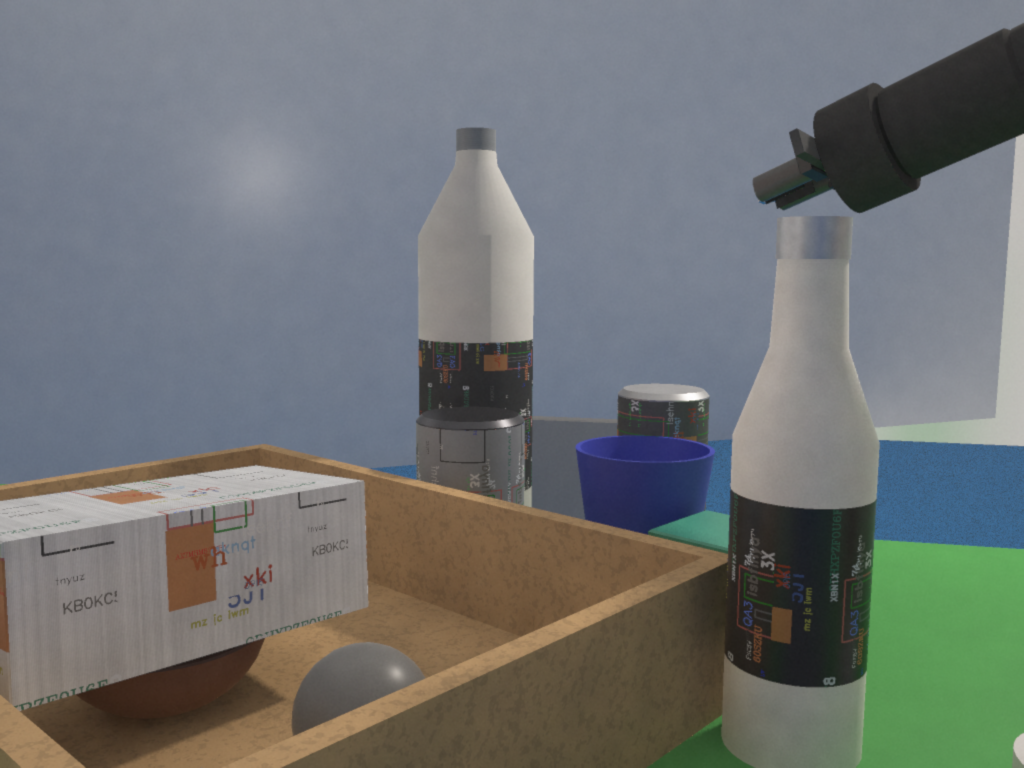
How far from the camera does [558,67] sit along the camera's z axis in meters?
4.120

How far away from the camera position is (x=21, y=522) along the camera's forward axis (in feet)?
1.214

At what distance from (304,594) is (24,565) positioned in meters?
0.127

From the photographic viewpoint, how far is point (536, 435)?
99.57 inches

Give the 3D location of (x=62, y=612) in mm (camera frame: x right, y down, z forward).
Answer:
(-170, 87, 350)

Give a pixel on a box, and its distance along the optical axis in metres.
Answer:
[170, 573], 0.382 metres

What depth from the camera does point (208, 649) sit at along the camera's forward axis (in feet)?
1.296

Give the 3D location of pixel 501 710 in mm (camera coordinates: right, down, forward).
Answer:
(-4, 112, 317)

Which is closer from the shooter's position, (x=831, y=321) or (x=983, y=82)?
(x=831, y=321)

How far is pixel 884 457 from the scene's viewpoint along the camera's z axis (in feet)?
14.099

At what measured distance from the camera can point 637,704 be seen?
382 mm

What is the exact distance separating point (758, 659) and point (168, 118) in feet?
11.898

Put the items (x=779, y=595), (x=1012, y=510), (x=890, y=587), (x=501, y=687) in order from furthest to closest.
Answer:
(x=1012, y=510), (x=890, y=587), (x=779, y=595), (x=501, y=687)

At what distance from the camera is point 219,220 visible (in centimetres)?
364.3

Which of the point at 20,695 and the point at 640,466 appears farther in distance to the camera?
the point at 640,466

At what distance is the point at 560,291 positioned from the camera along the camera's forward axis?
4256 millimetres

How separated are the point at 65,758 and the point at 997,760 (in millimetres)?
367

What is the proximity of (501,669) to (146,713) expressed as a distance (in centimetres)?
19.0
